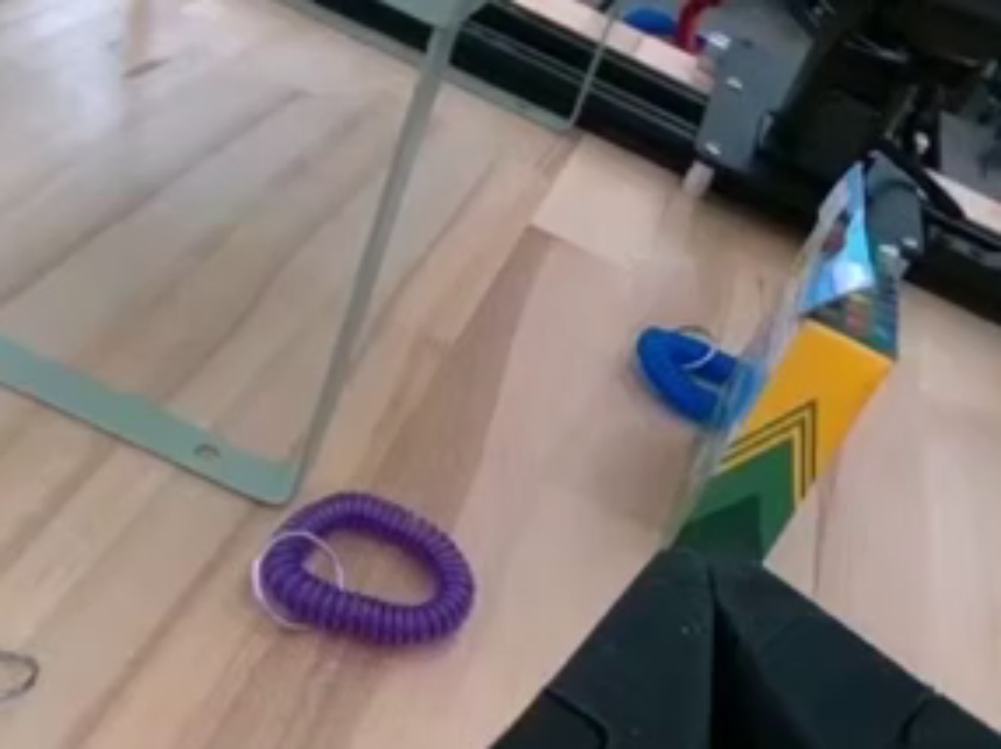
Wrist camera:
Q1. Judging by the image, how wide do you think the purple coil at pixel (x=351, y=614) is (millimetres)?
A1. Around 54 mm across.

Q2. Compute the depth of the purple coil at pixel (x=351, y=614) in camera coordinates. I need it in millimetres.
A2. The camera is 279 mm from the purple coil at pixel (x=351, y=614).

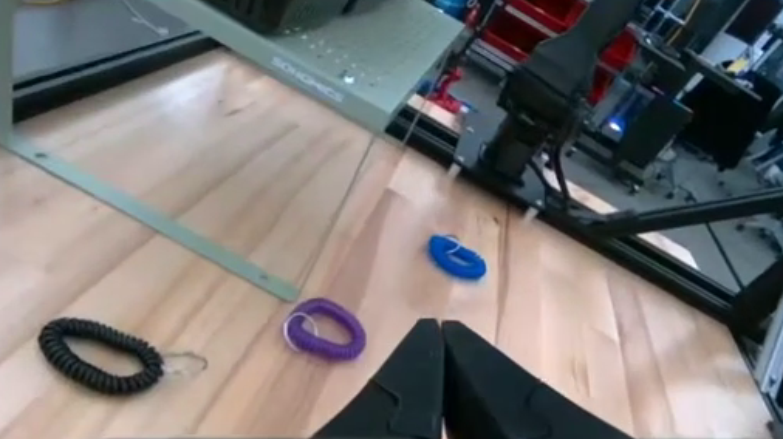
Q3. Judging by the image, how wide do you think the black coil at pixel (x=115, y=385) is (millimetres)?
A3. Around 32 mm across.

Q4. Compute the depth of the black coil at pixel (x=115, y=385) in camera coordinates. I need it in millimetres.
A4. The camera is 243 mm from the black coil at pixel (x=115, y=385).

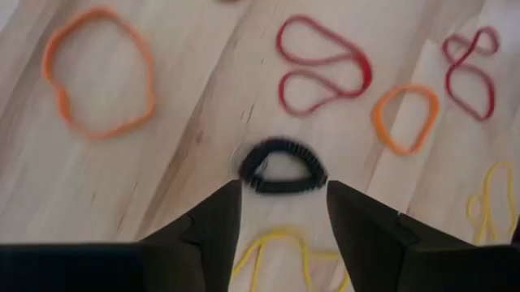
Q5. Compute the depth of the black coil at pixel (x=273, y=145) in camera coordinates. I need it in millimetres.
A5. The camera is 165 mm from the black coil at pixel (x=273, y=145).

